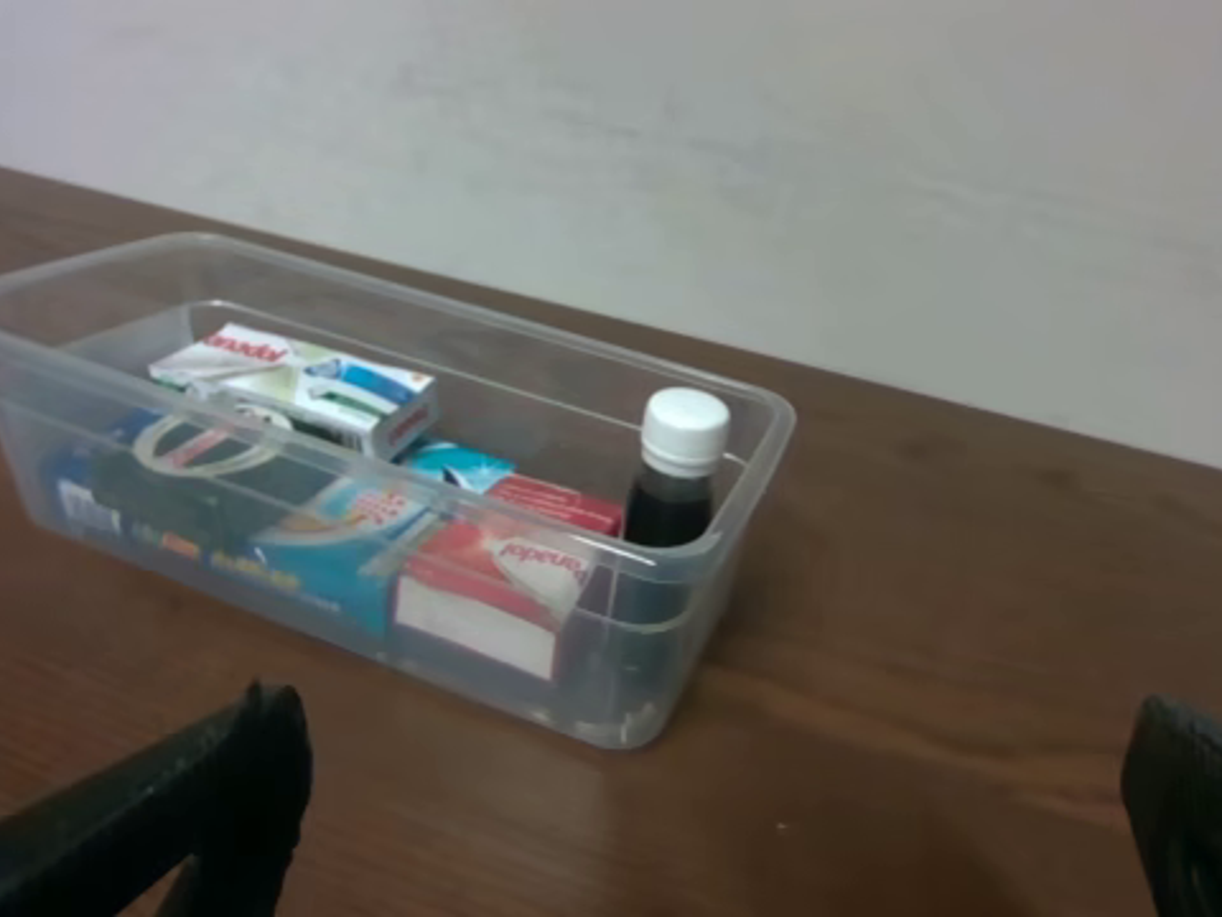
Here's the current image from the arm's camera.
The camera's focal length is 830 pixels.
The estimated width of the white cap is 1 in.
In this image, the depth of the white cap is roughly 11 in.
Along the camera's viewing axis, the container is 15 in out.
